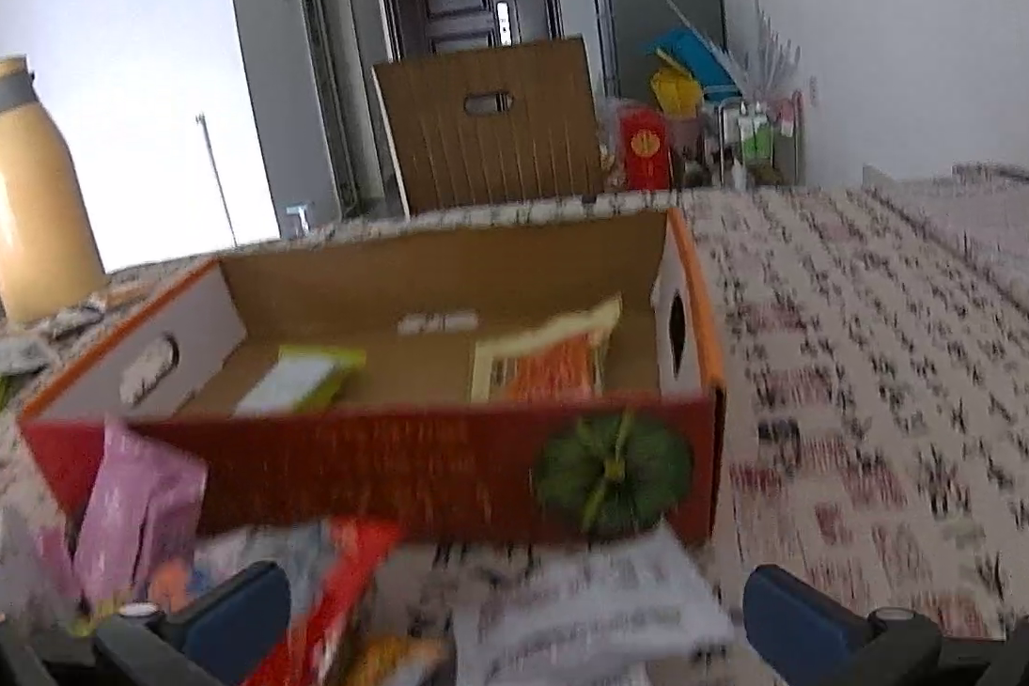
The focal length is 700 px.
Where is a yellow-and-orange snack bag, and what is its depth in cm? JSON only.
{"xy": [546, 357], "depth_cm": 38.2}
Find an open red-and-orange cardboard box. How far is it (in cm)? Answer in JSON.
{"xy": [424, 460], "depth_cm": 25.1}
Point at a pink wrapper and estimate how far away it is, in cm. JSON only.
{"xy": [137, 507], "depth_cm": 24.2}
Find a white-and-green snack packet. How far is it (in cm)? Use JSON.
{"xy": [297, 381], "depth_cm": 37.3}
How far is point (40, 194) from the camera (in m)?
0.612
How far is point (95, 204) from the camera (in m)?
2.700
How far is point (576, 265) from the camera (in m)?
0.435
